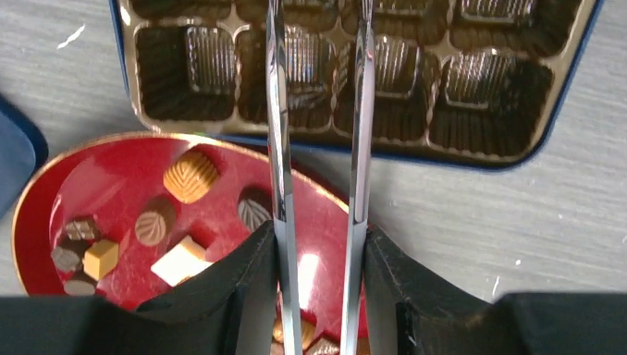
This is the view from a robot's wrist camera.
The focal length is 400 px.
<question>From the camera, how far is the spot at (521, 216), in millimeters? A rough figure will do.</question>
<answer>~243 mm</answer>
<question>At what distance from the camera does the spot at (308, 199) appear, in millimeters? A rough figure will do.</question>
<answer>~261 mm</answer>
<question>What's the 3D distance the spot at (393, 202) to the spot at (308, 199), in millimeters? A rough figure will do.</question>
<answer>~55 mm</answer>
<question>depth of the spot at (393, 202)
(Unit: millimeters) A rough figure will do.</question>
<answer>~254 mm</answer>
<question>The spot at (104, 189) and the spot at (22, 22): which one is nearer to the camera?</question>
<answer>the spot at (22, 22)</answer>
